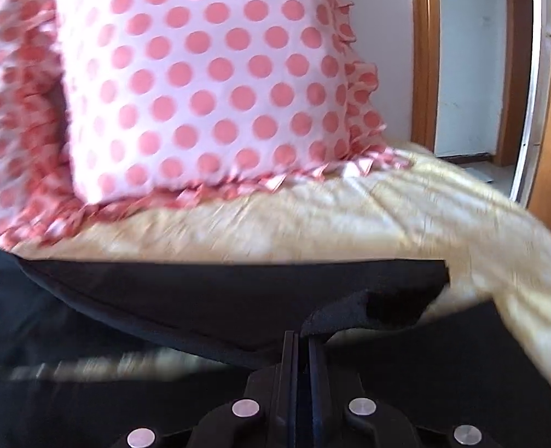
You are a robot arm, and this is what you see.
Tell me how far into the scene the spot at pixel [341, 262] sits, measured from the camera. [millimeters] around 254 millimetres
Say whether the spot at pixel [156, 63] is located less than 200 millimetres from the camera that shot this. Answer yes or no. no
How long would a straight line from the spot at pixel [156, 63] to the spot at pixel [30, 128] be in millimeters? around 224 millimetres
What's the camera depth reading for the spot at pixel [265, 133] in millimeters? around 377 millimetres
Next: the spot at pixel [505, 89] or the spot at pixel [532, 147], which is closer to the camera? the spot at pixel [532, 147]
